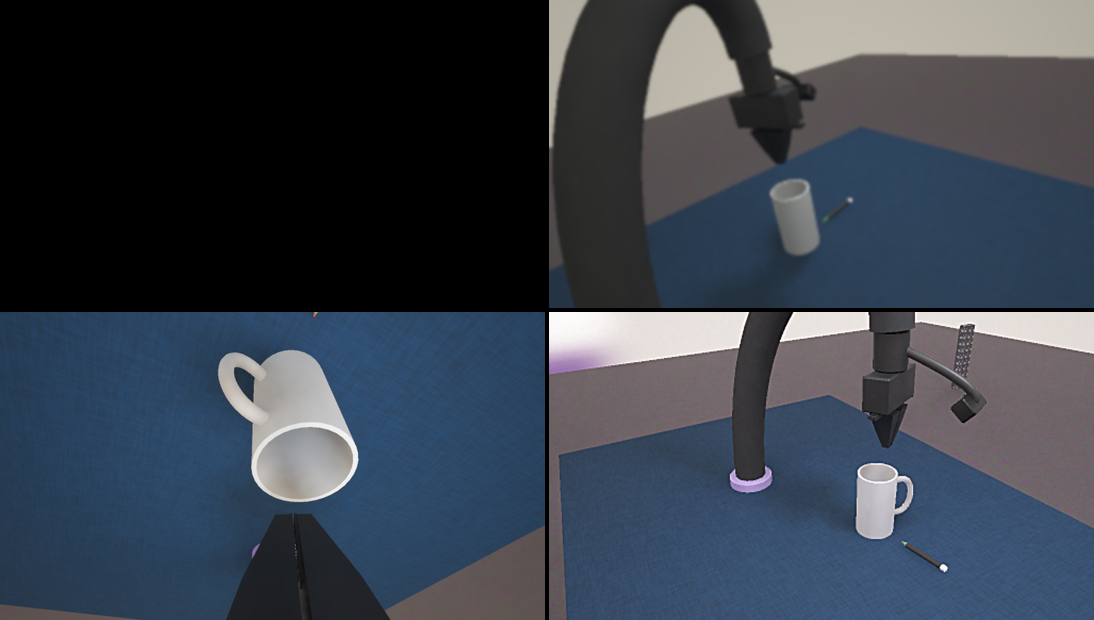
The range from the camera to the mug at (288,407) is 6.3 in.
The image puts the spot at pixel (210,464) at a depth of 12.4 in.
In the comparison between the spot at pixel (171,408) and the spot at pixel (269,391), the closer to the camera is the spot at pixel (269,391).
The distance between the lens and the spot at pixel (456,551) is 18.6 in.
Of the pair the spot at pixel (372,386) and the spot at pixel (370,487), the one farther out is the spot at pixel (370,487).
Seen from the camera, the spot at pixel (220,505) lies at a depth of 14.3 in.
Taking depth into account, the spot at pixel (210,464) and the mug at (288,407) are 7.1 in apart.
